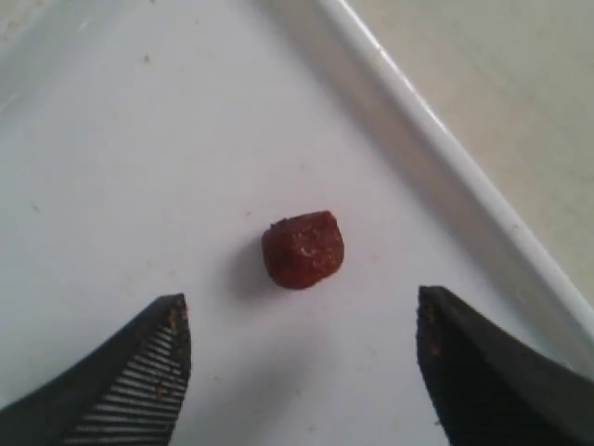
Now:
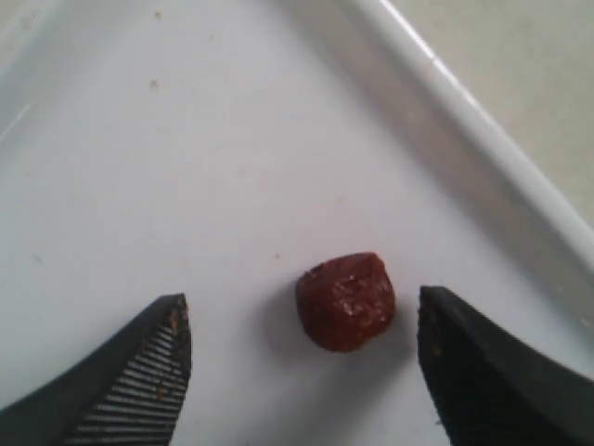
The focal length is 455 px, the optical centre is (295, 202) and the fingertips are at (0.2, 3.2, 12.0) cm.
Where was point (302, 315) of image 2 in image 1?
[267, 261]
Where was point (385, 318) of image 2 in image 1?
[336, 261]
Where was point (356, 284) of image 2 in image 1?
[313, 234]
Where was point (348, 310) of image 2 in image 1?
[305, 254]
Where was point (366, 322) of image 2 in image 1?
[320, 265]
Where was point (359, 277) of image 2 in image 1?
[315, 228]
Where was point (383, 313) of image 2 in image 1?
[334, 258]
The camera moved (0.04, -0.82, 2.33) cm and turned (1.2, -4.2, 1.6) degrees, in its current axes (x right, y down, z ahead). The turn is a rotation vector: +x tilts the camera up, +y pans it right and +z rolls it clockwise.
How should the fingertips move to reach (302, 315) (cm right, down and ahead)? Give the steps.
Same point in image 1: (267, 261)
Lens distortion: small
Corrected for the turn = (267, 261) rotated by (-1.2, 4.2, -1.6) degrees = (302, 271)
Shift in y = 271 − 315 = -44 px
Pixels from centre = 271 − 202 = 69 px
Depth = (focal length × move down − pixels from centre × move ahead) ÷ shift = (455 × (-0.82) − 69 × 2.33) ÷ (-44) = (-373.1 − 160.77) ÷ (-44) = -533.87 ÷ (-44) = 12.1 cm
Right of the camera = (x − centre x) × depth ÷ focal length = (302 − 295) × 12.1 ÷ 455 = 0.2 cm
Down from the camera = (y − centre y) × depth ÷ focal length = (315 − 202) × 12.1 ÷ 455 = 3.0 cm
From the fingertips = (right, down, depth) − fingertips = (0.2, 3.0, 12.1) − (0.2, 3.2, 12.0) = (0.0, -0.2, 0.1) cm
Would closing now pinch that exact spot? yes
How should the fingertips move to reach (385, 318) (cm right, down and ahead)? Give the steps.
Same point in image 1: (336, 261)
Lens distortion: small
Corrected for the turn = (336, 261) rotated by (-1.2, 4.2, -1.6) degrees = (372, 270)
Shift in y = 270 − 318 = -48 px
Pixels from centre = 270 − 202 = 68 px
Depth = (focal length × move down − pixels from centre × move ahead) ÷ shift = (455 × (-0.82) − 68 × 2.33) ÷ (-48) = (-373.1 − 158.44) ÷ (-48) = -531.54 ÷ (-48) = 11.1 cm
Right of the camera = (x − centre x) × depth ÷ focal length = (385 − 295) × 11.1 ÷ 455 = 2.2 cm
Down from the camera = (y − centre y) × depth ÷ focal length = (318 − 202) × 11.1 ÷ 455 = 2.8 cm
From the fingertips = (right, down, depth) − fingertips = (2.2, 2.8, 11.1) − (0.2, 3.2, 12.0) = (2.0, -0.4, -0.9) cm
Would closing now pinch that exact spot? maybe
